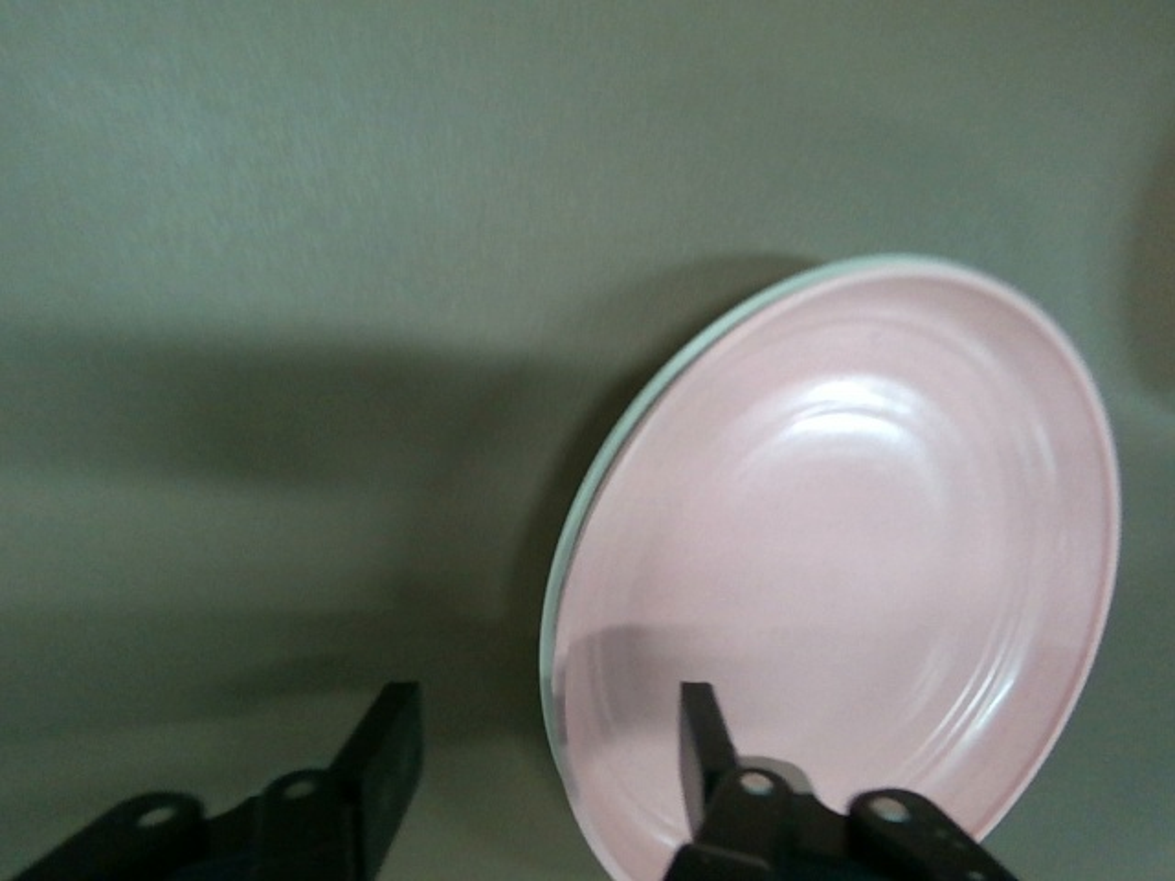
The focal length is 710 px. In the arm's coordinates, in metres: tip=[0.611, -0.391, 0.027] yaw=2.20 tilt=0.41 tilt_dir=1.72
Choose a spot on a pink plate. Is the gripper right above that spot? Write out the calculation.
Pink plate: pixel (847, 522)
Spot straight below the gripper: (511, 647)
Error right in the image: about 0.104 m
Error up in the image: about 0.022 m
Image right, in the arm's axes = (cos(yaw), sin(yaw)) = (cos(2.20), sin(2.20)) = (-0.589, 0.808)
Image up, in the arm's axes = (-sin(yaw), cos(yaw)) = (-0.808, -0.589)
Move = error right * image right + error up * image up = 0.104 * (-0.589, 0.808) + 0.022 * (-0.808, -0.589) = (-0.079, 0.071) m
Goal = tip + move = (0.611, -0.391) + (-0.079, 0.071) = (0.532, -0.320) m
Length of the move = sqrt((-0.079)^2 + 0.071^2) = 0.106 m
Lined up (within 0.02 m)? 0.106 >= 0.02, so no
